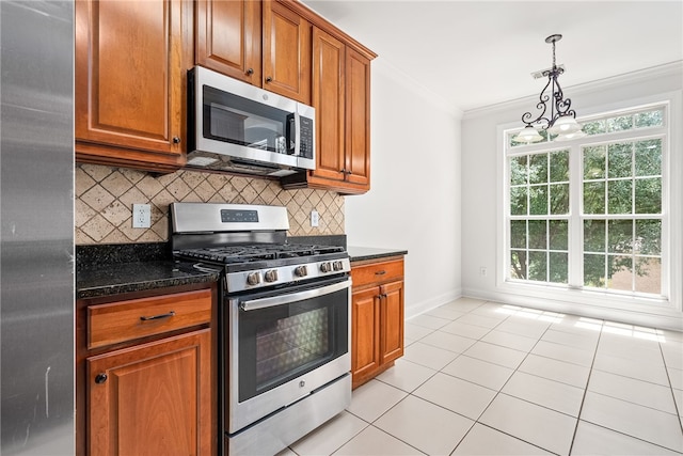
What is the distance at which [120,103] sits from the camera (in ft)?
4.50

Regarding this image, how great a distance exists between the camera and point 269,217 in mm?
2219

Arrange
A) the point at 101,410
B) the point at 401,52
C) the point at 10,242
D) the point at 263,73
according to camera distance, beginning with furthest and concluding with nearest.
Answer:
the point at 401,52 → the point at 263,73 → the point at 101,410 → the point at 10,242

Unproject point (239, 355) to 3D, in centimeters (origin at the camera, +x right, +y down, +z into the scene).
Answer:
(-45, 56, 141)

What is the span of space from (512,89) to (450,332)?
304 cm

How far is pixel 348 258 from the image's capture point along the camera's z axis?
6.33 ft

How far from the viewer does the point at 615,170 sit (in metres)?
3.79

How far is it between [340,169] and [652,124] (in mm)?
3716

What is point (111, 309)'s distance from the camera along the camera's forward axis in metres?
1.10

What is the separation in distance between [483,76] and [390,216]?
1924mm

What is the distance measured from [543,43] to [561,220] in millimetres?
2235

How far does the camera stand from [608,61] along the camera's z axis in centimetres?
328

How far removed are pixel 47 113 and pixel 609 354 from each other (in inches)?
152

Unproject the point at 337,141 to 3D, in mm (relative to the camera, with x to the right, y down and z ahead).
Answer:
(-28, -637, 2371)

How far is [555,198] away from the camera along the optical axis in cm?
420

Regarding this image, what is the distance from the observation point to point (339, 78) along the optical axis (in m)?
2.37

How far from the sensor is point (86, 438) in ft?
3.49

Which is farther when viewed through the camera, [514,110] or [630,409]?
[514,110]

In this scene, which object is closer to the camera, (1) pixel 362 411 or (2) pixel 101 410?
(2) pixel 101 410

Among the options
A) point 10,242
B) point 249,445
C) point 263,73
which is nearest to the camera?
point 10,242

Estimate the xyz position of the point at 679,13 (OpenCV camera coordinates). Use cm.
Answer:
(263, -167, 251)

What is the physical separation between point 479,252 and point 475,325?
4.94 feet
